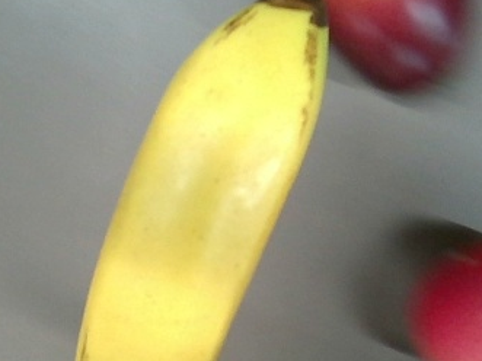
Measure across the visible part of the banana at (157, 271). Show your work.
Real size ≈ 3.4 cm
Opposite edges: (99, 256), (243, 295)
Size in the image = sqrt((243 - 99)^2 + (295 - 256)^2) = 149 px
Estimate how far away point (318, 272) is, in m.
0.32
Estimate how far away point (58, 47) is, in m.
0.32
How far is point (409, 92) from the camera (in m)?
0.27
